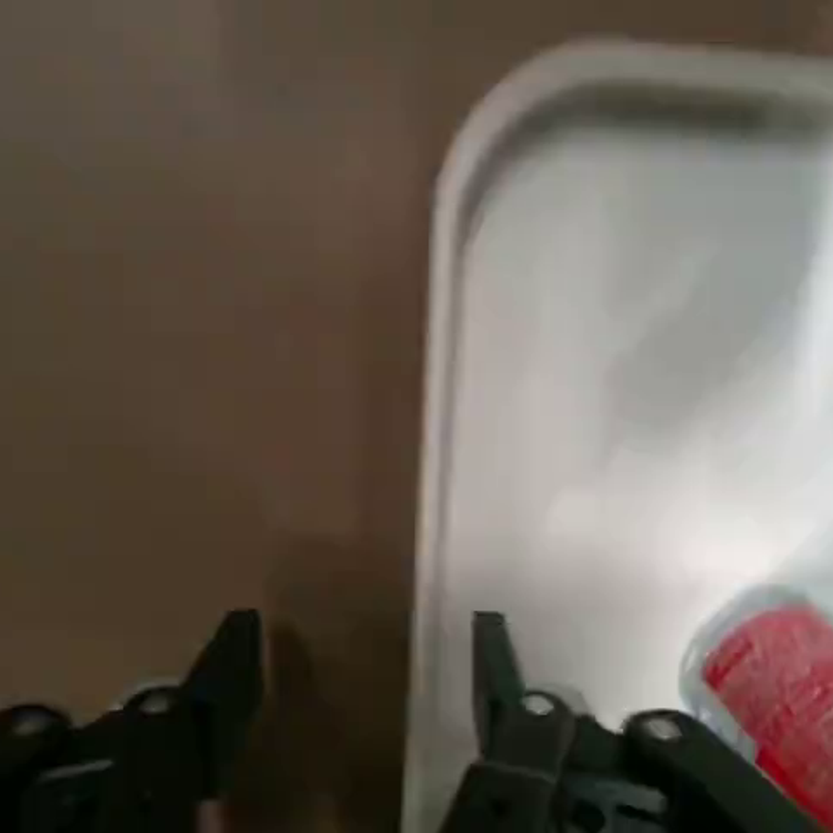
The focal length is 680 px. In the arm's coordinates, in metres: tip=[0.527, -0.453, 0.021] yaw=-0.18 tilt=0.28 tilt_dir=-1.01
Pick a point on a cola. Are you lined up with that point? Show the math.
Cola: at (818, 712)
Where the gripper would land: (356, 588)
Gap right in the image ≈ 0.112 m
Gap up in the image ≈ -0.026 m
Image right, in the arm's axes = (cos(yaw), sin(yaw)) = (cos(-0.18), sin(-0.18)) = (0.984, -0.179)
Image up, in the arm's axes = (-sin(yaw), cos(yaw)) = (0.179, 0.984)
Move = gap right × image right + gap up × image up = 0.112 × (0.984, -0.179) + (-0.026) × (0.179, 0.984) = (0.106, -0.046) m
New position = tip + move = (0.527, -0.453) + (0.106, -0.046) = (0.633, -0.499) m
Distance to move = √(0.106² + (-0.046)²) = 0.116 m
Lined up (within 0.02 m)? 0.116 ≥ 0.02, so no
